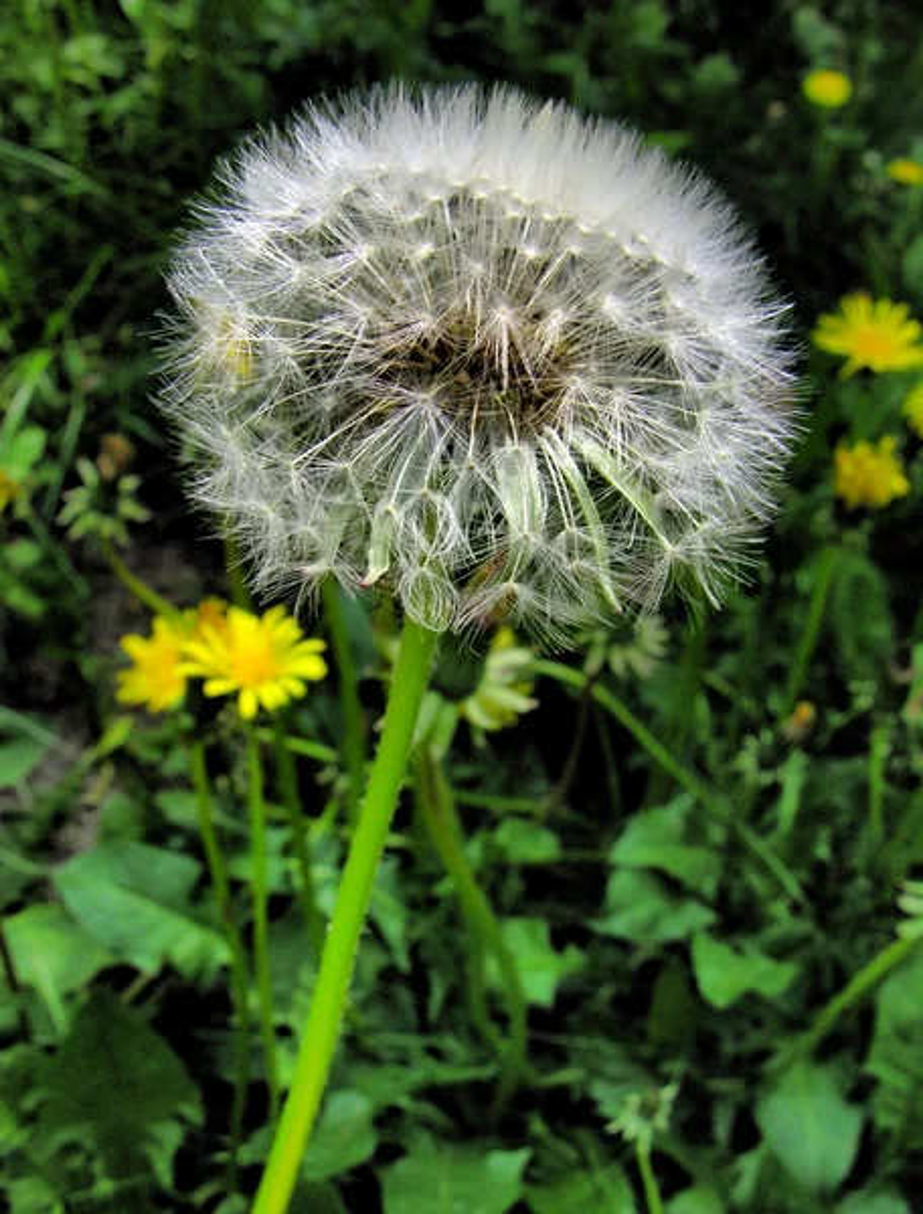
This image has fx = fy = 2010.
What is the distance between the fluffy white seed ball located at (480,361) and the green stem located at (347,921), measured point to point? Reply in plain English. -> It comes to 45 mm.
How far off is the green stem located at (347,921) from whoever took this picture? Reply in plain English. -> Depth: 154 mm.
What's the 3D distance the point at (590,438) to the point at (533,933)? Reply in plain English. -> Approximately 81 mm.
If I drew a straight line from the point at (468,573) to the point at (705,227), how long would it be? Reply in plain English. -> It's about 37 mm.
